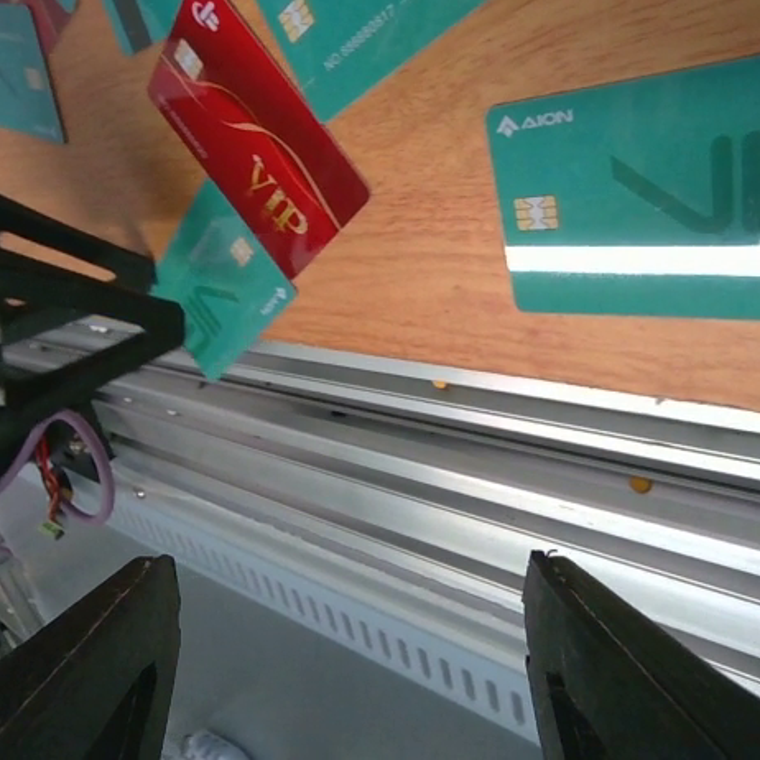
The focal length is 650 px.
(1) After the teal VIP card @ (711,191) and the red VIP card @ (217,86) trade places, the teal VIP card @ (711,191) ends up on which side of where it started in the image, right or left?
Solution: Left.
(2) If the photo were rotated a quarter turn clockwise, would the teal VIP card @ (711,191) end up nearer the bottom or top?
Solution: Bottom.
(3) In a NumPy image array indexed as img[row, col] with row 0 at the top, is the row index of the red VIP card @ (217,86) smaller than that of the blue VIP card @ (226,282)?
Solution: Yes.
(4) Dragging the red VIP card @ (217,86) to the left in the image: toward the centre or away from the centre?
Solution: Away from the centre.
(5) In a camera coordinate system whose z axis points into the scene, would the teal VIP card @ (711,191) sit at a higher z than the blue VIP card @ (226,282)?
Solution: No.
